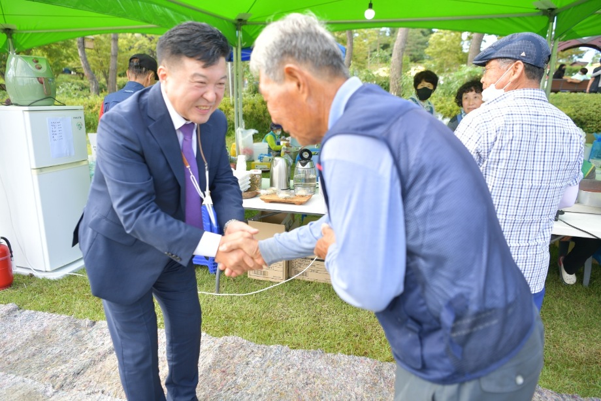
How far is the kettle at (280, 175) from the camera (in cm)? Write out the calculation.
Edges: (280, 156), (280, 190)
Actual size: about 32.5 cm
Apparent size = 190 - 156 = 34 px
Focal length: about 400 px
Distance = focal length * actual size / apparent size = 400 * 32.5 / 34 = 382.4 cm
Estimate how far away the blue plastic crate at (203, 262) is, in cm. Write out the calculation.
Edges: (194, 255), (217, 268)
Actual size: about 27.6 cm
Apparent size = sqrt((217 - 194)^2 + (268 - 255)^2) = 26 px
Distance = focal length * actual size / apparent size = 400 * 27.6 / 26 = 424.6 cm
